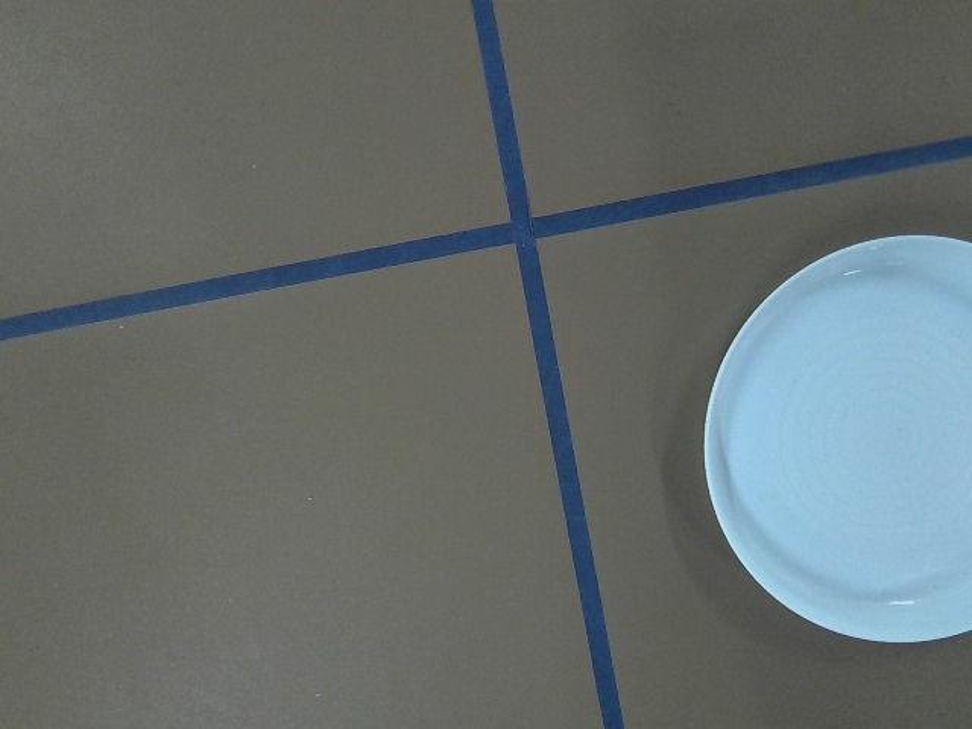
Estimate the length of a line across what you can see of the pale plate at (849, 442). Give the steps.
Real span ≈ 18.2 cm
Edges: (838, 251), (838, 632)
Apparent span = 632 − 251 = 381 px
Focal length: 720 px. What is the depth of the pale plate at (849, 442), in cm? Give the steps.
Distance from the camera = focal length × real span ÷ apparent span = 720 × 18.2 ÷ 381 = 34.4 cm
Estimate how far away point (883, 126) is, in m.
0.335
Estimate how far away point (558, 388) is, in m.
0.346
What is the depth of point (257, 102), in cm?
33.9
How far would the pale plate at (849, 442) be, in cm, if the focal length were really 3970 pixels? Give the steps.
Distance from the camera = focal length × real span ÷ apparent span = 3970 × 18.2 ÷ 381 = 189.6 cm
